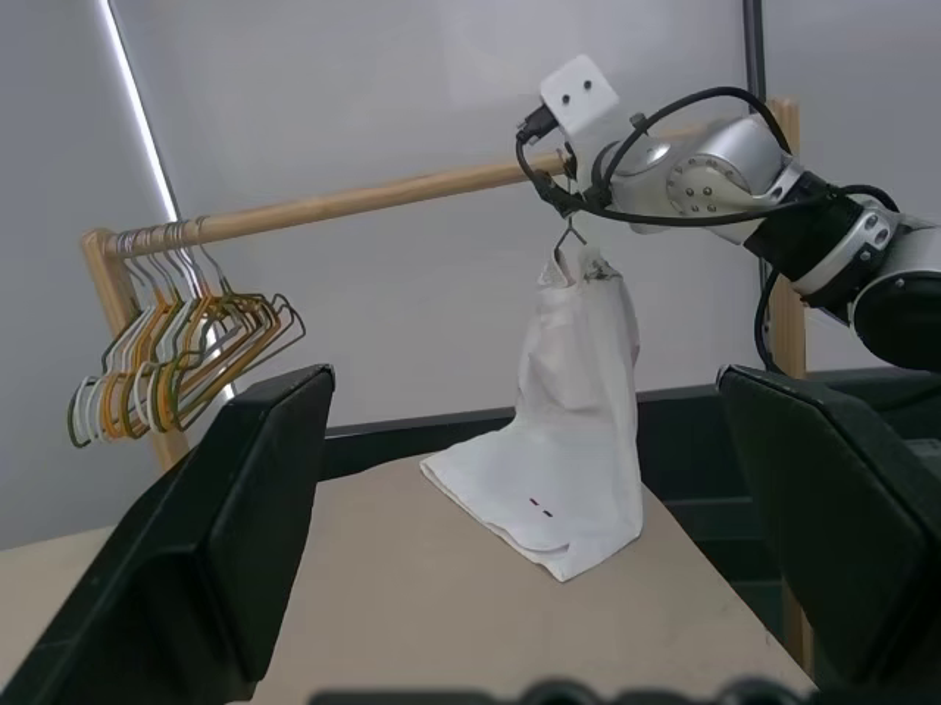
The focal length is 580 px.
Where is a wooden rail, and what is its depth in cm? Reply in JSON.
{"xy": [366, 197], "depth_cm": 65.4}
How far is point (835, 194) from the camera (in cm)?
32.5
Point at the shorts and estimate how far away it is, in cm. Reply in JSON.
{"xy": [566, 425], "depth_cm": 63.9}
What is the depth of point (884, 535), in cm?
6.4
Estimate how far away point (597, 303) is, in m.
0.555
